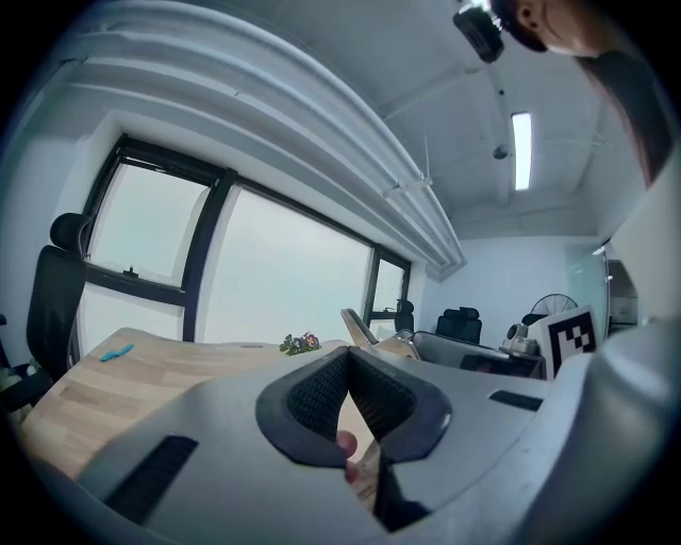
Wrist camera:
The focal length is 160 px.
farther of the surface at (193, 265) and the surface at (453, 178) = The surface at (453, 178)
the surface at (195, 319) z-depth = 78 centimetres
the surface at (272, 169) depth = 87 centimetres
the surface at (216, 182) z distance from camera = 83 centimetres
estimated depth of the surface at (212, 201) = 82 centimetres
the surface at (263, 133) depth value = 77 centimetres
